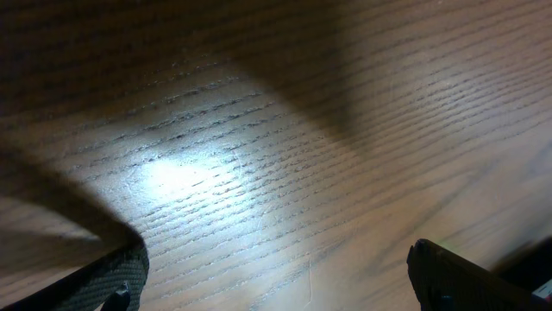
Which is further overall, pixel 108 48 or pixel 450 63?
pixel 450 63

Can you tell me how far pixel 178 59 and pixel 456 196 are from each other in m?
0.180

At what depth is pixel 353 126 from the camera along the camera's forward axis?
0.108 metres

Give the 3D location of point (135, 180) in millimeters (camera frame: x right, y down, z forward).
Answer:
(-42, 7, 83)

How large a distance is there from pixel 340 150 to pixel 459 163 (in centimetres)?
9.0

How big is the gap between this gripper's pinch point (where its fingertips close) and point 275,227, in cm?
2.4

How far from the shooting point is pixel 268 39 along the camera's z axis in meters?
0.078

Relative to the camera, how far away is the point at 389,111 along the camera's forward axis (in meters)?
0.112

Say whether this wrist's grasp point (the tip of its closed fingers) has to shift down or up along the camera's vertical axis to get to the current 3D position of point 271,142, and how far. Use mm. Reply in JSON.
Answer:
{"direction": "up", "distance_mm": 38}

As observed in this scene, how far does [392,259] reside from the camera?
184mm

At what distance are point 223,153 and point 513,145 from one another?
0.185m

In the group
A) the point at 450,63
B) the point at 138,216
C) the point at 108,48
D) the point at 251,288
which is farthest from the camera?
the point at 251,288

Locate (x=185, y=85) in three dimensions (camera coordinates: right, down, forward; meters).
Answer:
(-0.025, -0.019, 0.075)

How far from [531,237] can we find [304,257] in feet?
1.020

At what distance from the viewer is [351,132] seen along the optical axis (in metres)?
0.109

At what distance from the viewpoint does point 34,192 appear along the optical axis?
0.238ft

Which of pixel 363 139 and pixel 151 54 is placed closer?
pixel 151 54

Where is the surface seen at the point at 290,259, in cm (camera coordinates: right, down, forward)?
(0.6, 5.0, 13.5)

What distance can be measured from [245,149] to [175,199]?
1.11 inches

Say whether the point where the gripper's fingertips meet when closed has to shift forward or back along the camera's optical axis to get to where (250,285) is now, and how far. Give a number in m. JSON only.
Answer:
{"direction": "forward", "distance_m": 0.037}

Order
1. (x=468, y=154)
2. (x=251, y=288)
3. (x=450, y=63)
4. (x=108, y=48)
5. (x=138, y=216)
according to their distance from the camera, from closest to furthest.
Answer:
(x=108, y=48), (x=138, y=216), (x=450, y=63), (x=251, y=288), (x=468, y=154)

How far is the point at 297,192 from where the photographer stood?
0.114 meters

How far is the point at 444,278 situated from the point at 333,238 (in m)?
0.068

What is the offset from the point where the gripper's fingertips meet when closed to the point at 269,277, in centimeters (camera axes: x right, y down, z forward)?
(-0.3, 2.5, 4.0)

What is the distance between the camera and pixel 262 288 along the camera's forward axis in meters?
0.138

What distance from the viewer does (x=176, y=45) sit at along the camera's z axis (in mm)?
69

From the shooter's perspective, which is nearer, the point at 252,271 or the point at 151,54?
the point at 151,54
